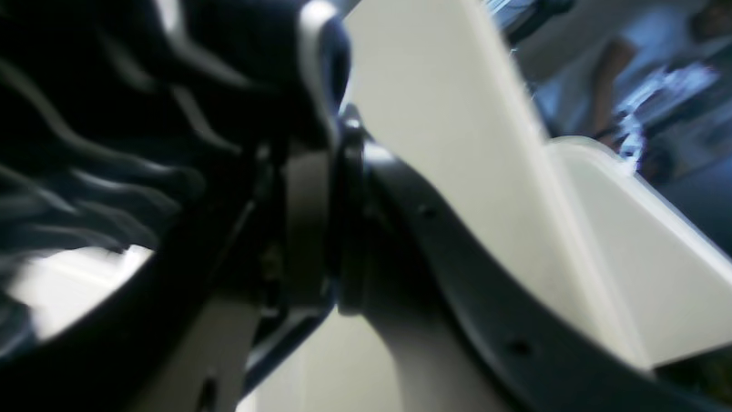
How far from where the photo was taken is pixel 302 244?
96 mm

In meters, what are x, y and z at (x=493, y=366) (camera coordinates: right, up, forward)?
(0.013, -0.017, 0.056)

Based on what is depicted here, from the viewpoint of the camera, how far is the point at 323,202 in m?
0.095

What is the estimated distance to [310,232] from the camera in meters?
0.096

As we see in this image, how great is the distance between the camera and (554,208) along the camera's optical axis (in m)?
0.422

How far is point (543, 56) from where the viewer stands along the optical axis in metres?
3.680

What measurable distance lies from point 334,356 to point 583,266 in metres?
0.295

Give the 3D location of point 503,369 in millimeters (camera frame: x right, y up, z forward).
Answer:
(14, -17, 56)

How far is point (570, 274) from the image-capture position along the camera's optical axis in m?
0.397

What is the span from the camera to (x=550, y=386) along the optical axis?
0.054m

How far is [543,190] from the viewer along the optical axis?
431 mm

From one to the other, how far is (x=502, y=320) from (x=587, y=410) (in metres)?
0.013

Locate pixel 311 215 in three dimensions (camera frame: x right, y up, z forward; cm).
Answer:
(-1.1, -0.2, 9.5)

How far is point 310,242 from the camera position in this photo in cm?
9.6
